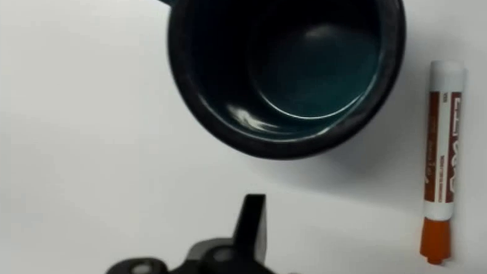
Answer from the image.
Input: To grasp the marker @ x=442, y=162, what opening width is needed?
Output: 0.7 inches.
Input: wondering how long the marker @ x=442, y=162 is
Output: 4.8 inches.
